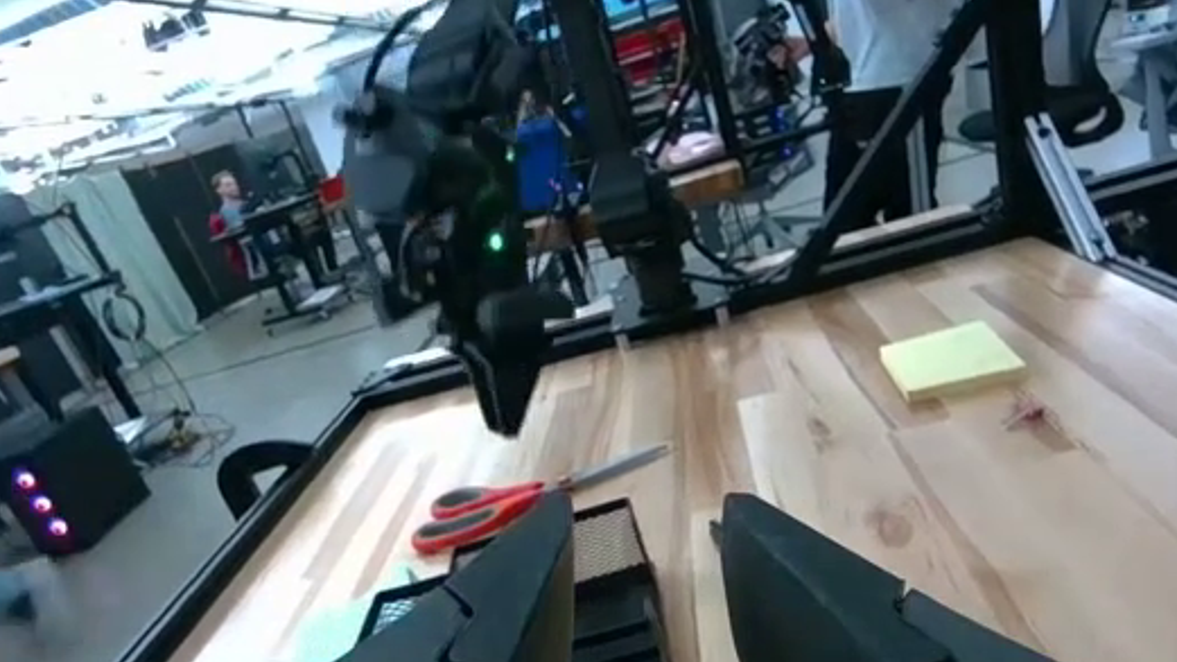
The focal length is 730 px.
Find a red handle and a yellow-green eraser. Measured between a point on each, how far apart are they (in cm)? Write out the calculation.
Red handle: pixel (461, 500), depth ≈ 56.2 cm
Yellow-green eraser: pixel (954, 362), depth ≈ 51.4 cm
Gap across the image ≈ 37.0 cm
Depth gap = 56.2 - 51.4 = 4.8 cm
Total distance = √(gap across the image² + depth gap²) = √(37.0² + 4.8²) = 37.3 cm
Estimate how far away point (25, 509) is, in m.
3.034
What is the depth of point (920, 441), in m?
0.461
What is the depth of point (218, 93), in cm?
473.7
